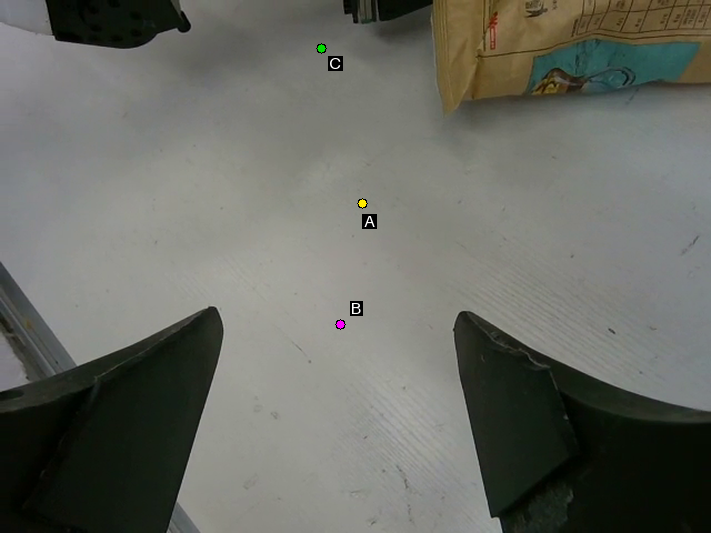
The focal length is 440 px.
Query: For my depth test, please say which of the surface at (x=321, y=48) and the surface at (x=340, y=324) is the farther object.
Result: The surface at (x=321, y=48).
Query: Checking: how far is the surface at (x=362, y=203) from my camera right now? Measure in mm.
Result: 332 mm.
